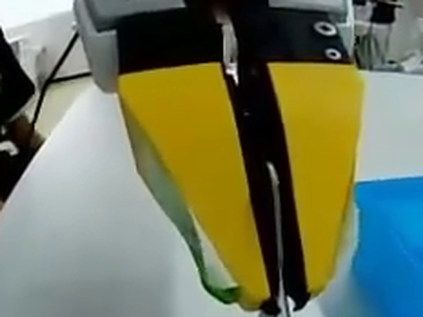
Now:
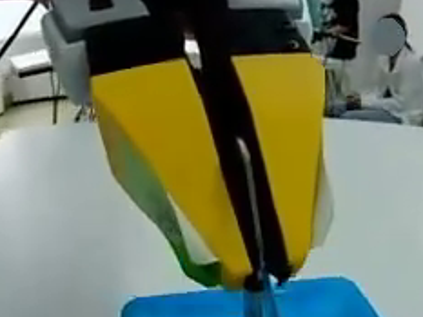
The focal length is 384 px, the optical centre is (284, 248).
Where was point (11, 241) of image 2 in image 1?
hidden
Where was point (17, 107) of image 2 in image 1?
[51, 86]
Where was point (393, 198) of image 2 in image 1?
out of view
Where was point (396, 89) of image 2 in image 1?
out of view
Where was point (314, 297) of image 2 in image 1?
out of view
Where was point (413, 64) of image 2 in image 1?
out of view
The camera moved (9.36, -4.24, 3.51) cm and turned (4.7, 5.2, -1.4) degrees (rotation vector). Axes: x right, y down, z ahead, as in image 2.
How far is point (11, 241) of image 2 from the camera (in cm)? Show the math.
In image 1: hidden, so can't triangulate
Depth ~ 27.9 cm
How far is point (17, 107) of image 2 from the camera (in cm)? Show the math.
In image 1: (51, 86)
Lens distortion: too large to triangulate
Depth ~ 333.4 cm
